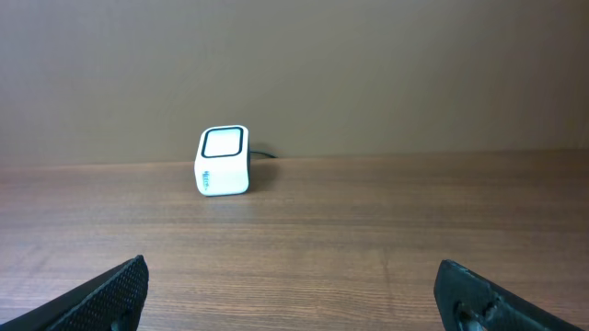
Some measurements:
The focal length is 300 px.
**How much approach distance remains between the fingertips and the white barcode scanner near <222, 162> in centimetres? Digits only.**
38.7

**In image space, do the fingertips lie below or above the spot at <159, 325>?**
above

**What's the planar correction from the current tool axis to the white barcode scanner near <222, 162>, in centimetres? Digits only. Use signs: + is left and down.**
[12.0, 13.4]

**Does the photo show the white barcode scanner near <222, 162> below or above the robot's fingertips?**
above

